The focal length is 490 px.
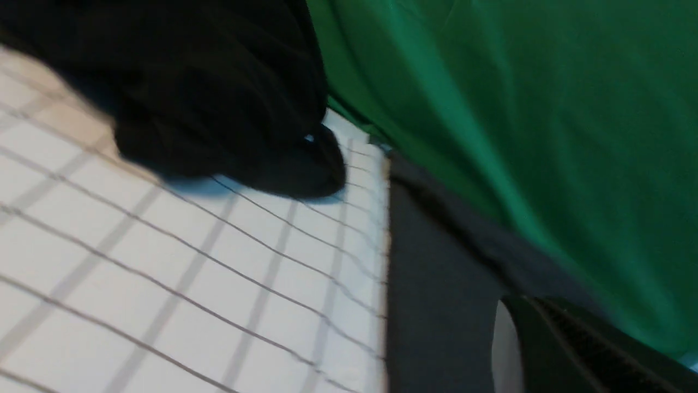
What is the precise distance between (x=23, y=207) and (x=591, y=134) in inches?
23.20

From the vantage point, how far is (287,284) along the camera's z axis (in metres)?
0.34

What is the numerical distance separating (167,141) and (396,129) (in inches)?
15.17

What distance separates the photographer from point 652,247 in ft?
2.18

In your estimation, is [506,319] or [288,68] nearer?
[506,319]

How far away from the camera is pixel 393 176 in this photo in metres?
0.60

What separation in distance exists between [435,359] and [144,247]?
250mm

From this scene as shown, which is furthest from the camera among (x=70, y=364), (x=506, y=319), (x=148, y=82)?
(x=148, y=82)

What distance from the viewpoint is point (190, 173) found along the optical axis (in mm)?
347

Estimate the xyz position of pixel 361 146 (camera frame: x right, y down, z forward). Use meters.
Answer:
(0.013, -0.069, 0.598)

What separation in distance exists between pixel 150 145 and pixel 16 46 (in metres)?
0.13

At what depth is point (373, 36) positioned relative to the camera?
575 millimetres

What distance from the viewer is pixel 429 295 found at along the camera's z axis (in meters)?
0.47

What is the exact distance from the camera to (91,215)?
0.27 metres

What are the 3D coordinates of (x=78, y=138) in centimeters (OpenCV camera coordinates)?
(-16.6, -3.9, 30.2)

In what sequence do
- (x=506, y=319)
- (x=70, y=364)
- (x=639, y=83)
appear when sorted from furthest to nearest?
1. (x=639, y=83)
2. (x=70, y=364)
3. (x=506, y=319)

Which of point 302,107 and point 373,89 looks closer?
point 302,107

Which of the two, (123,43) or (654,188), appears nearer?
(123,43)

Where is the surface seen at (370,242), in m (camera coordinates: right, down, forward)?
(0.018, 0.037, 0.458)

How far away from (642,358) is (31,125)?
315 millimetres

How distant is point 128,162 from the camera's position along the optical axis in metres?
0.32

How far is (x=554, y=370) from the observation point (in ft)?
0.28

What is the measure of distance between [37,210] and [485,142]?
51.3 centimetres
